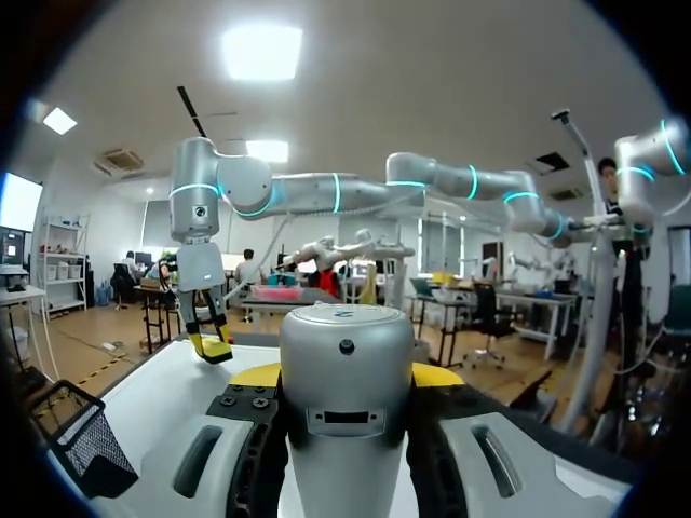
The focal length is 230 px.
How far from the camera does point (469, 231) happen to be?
16.289 ft

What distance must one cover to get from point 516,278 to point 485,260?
6.283 ft

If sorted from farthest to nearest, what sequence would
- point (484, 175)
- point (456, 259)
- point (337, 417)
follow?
point (456, 259) → point (484, 175) → point (337, 417)

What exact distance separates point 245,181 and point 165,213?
5160 mm

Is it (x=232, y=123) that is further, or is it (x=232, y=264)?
(x=232, y=264)

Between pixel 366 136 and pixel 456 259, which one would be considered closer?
pixel 366 136

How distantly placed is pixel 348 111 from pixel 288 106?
0.642 meters

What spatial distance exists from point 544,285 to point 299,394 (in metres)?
3.880

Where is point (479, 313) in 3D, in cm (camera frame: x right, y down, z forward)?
(150.9, 54.2, 233.9)

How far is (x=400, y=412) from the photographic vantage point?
7.4 cm

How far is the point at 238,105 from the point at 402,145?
2093 mm

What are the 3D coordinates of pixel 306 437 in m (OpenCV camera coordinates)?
(-0.017, 0.065, 0.068)

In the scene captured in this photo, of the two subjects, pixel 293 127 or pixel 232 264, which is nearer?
pixel 293 127

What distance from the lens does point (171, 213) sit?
11.75 inches

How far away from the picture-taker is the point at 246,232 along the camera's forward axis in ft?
14.344

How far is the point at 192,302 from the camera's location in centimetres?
33.0

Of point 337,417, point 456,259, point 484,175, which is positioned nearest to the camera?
point 337,417

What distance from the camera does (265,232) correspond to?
4509 mm

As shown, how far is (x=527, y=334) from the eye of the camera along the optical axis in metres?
2.643

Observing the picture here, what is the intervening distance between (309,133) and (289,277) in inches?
74.05

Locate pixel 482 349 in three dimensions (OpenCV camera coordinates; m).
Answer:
(1.778, 1.112, 2.597)

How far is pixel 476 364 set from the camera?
212.4 centimetres

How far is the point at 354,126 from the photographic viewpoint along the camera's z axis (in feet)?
7.707
